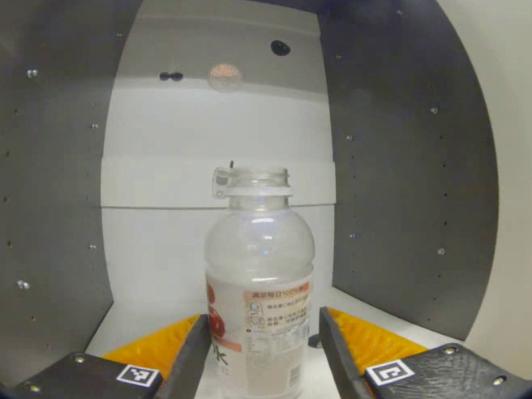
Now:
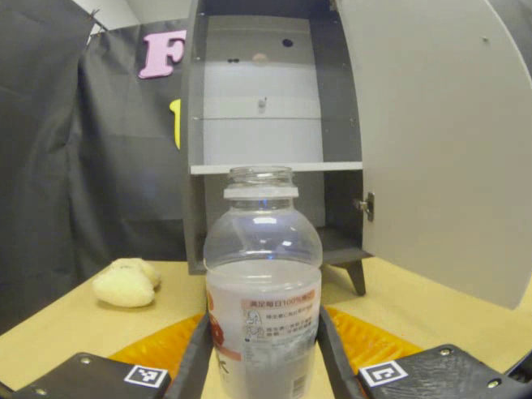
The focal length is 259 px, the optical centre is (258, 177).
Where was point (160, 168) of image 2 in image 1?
hidden
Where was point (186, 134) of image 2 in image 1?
moved
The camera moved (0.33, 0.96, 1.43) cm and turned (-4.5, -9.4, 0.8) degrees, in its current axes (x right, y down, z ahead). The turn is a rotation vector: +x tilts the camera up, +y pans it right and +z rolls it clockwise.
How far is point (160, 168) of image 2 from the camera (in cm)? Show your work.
Same point in image 1: hidden, so can't triangulate
Estimated depth ≈ 24.7 cm
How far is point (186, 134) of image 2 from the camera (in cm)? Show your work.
Same point in image 1: it moved, so can't triangulate
Estimated depth ≈ 10.9 cm
